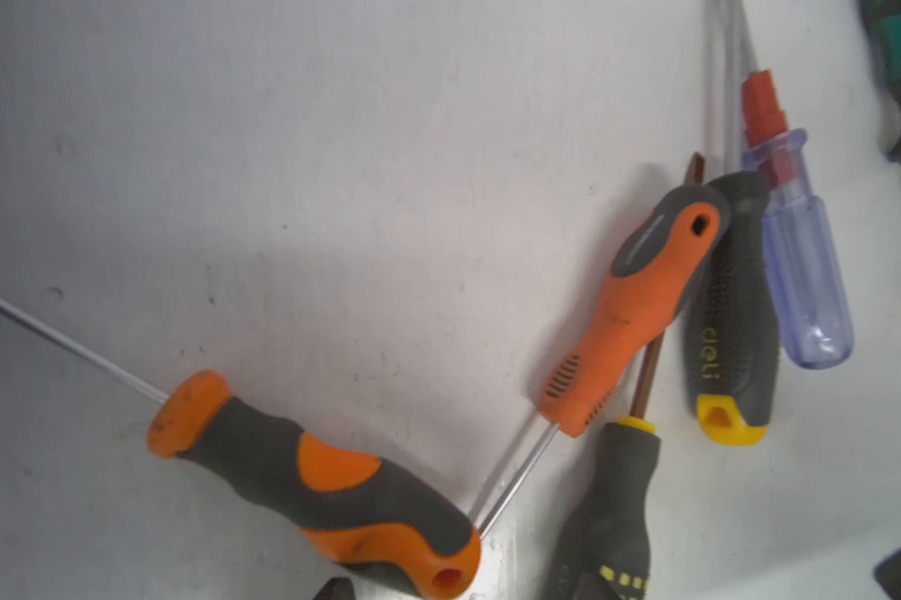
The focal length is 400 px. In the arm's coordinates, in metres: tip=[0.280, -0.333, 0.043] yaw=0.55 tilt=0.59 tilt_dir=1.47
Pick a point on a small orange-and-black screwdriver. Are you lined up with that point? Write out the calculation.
Small orange-and-black screwdriver: pixel (638, 313)
Going straight down, the gripper lands at: (439, 576)
Offset right in the picture ~ 0.067 m
Offset up in the picture ~ 0.062 m
Picture right, in the arm's axes = (cos(yaw), sin(yaw)) = (cos(0.55), sin(0.55)) = (0.853, 0.523)
Picture up, in the arm's axes = (-sin(yaw), cos(yaw)) = (-0.523, 0.853)
Move = offset right * picture right + offset up * picture up = 0.067 * (0.853, 0.523) + 0.062 * (-0.523, 0.853) = (0.025, 0.088) m
New position = tip + move = (0.280, -0.333) + (0.025, 0.088) = (0.305, -0.245) m
Distance to move = sqrt(0.025**2 + 0.088**2) = 0.091 m
Lined up (within 0.02 m)? 0.091 >= 0.02, so no
